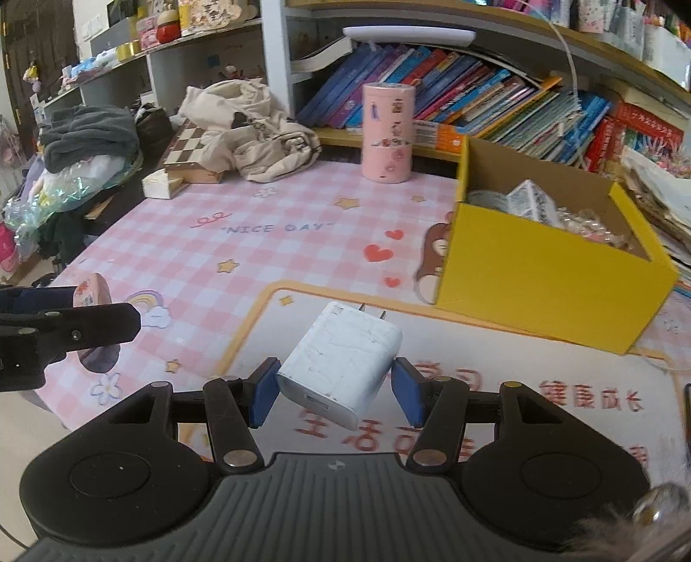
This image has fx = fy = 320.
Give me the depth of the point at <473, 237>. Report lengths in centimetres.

Around 24.2cm.

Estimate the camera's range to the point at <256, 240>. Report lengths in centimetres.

40.5cm.

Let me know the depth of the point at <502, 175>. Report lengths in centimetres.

Approximately 38.0cm.

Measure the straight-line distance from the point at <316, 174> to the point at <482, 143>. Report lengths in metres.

Roughly 0.290m in a straight line.

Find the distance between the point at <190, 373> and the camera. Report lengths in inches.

It's roughly 10.3in from the lens.

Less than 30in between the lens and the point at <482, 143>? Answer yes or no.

yes

